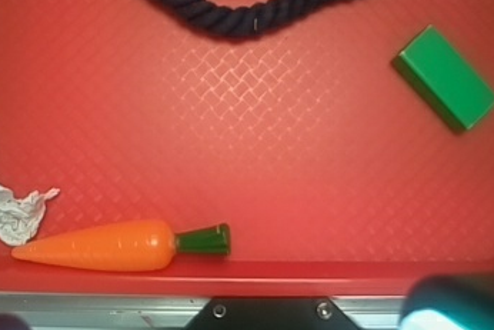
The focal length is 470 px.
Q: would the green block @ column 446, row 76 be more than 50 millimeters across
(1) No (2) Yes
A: 1
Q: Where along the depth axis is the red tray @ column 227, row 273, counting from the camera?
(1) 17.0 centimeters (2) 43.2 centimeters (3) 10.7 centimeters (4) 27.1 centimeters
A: 4
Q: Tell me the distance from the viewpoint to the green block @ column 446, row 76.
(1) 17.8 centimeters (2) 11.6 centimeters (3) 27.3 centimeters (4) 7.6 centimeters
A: 3
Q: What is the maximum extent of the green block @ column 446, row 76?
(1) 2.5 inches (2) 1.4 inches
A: 1
